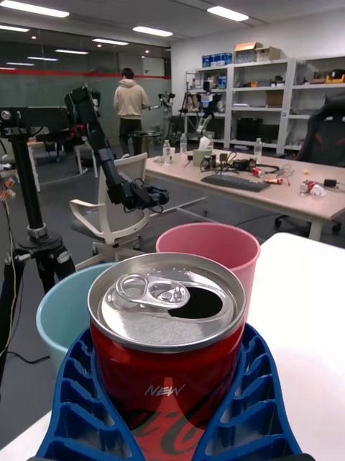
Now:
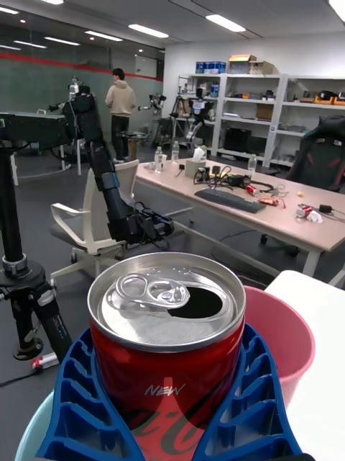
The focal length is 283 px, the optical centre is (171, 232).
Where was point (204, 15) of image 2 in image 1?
[206, 8]
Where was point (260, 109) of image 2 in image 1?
[270, 96]
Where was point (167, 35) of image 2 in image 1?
[171, 33]
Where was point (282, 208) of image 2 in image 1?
[287, 186]
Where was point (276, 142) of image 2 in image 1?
[289, 127]
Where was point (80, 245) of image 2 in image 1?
[98, 236]
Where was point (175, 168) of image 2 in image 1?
[184, 159]
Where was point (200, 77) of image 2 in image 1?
[207, 71]
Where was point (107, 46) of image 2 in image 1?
[114, 51]
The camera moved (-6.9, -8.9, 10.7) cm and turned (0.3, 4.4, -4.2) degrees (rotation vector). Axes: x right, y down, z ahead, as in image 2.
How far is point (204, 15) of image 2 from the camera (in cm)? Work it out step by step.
Match in image 1: (206, 8)
Lens distortion: small
Corrected for the turn = (206, 8) rotated by (-0.3, -4.4, 4.2) degrees = (200, 15)
Parallax in x = 200 - 204 = -4 px, too small to triangulate
Estimated depth ≈ 541.1 cm
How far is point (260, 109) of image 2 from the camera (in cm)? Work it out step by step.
Match in image 1: (270, 96)
Lens distortion: small
Corrected for the turn = (270, 96) rotated by (-0.3, -4.4, 4.2) degrees = (255, 108)
Parallax in x = 255 - 260 = -5 px, too small to triangulate
Estimated depth ≈ 649.5 cm
